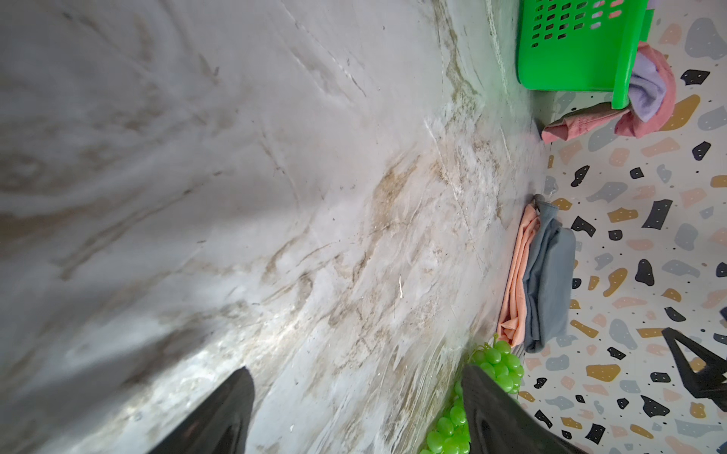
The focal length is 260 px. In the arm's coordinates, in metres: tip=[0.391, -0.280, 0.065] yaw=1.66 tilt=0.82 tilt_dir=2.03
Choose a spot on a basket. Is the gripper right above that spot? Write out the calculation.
Basket: at (579, 38)
Spot straight below the gripper: (287, 333)
Gap right in the image ≈ 0.268 m
Gap up in the image ≈ 0.189 m
Image right, in the arm's axes = (cos(yaw), sin(yaw)) = (cos(1.66), sin(1.66)) = (-0.089, 0.996)
Image up, in the arm's axes = (-sin(yaw), cos(yaw)) = (-0.996, -0.089)
Move = gap right * image right + gap up * image up = 0.268 * (-0.089, 0.996) + 0.189 * (-0.996, -0.089) = (-0.212, 0.250) m
Goal = tip + move = (0.391, -0.280) + (-0.212, 0.250) = (0.179, -0.030) m
Distance to move = sqrt((-0.212)^2 + 0.250^2) = 0.328 m
Lined up (within 0.02 m)? 0.328 >= 0.02, so no
